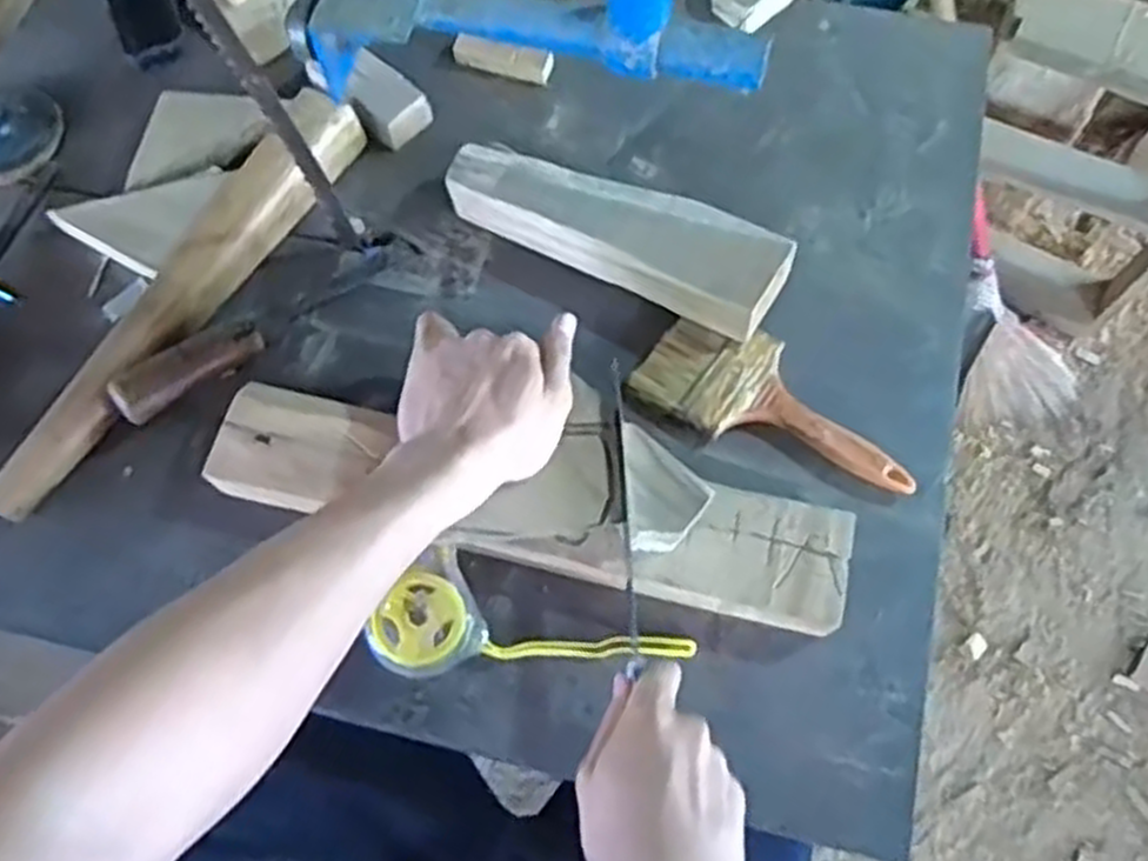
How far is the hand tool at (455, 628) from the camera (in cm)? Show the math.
Edges: (373, 655), (687, 637)
Real size parallel to the image plane: about 19.1 cm
Size in the image = sqrt((687 - 373)^2 + (655 - 637)^2) = 315 px
Focal length: about 940 px
Distance = focal length * real size / size in the image = 940 * 19.1 / 315 = 57.0 cm
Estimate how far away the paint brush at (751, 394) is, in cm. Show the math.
Edges: (627, 390), (910, 474)
Real size parallel to the image plane: about 19.7 cm
Size in the image = sqrt((910 - 627)^2 + (474 - 390)^2) = 295 px
Distance = focal length * real size / size in the image = 940 * 19.7 / 295 = 62.8 cm
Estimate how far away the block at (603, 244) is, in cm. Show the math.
Edges: (453, 158), (776, 295)
Real size parallel to the image plane: about 24.9 cm
Size in the image = sqrt((776 - 453)^2 + (295 - 158)^2) = 351 px
Distance = focal length * real size / size in the image = 940 * 24.9 / 351 = 66.7 cm
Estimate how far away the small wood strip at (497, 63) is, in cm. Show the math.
Edges: (452, 48), (552, 70)
Real size parallel to the image plane: about 8.2 cm
Size in the image = sqrt((552 - 452)^2 + (70 - 48)^2) = 102 px
Distance = focal length * real size / size in the image = 940 * 8.2 / 102 = 75.6 cm
